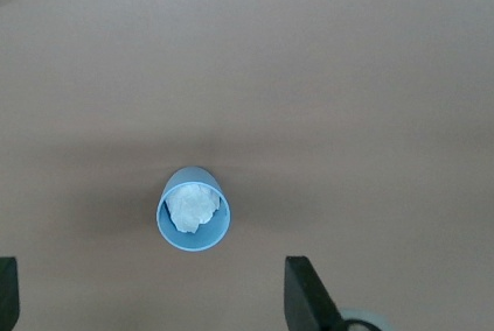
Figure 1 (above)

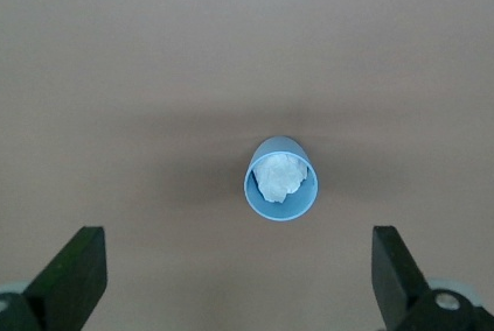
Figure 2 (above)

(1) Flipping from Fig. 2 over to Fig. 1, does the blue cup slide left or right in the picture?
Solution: Left.
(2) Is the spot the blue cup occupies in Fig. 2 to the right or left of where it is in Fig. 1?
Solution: Right.
